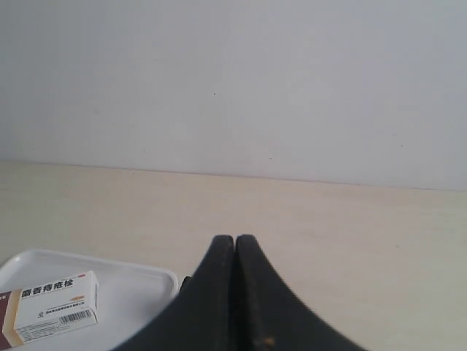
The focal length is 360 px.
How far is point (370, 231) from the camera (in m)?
0.515
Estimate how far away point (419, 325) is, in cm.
39.1
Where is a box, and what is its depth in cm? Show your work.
Location: (53, 306)
Opposite edges: (41, 284), (54, 334)
Size in the image = √((54 - 41)² + (334 - 284)²) = 52 px
Real size ≈ 6.2 cm
Depth = focal length × real size / size in the image = 360 × 6.2 / 52 = 42.9 cm
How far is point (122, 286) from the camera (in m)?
0.475
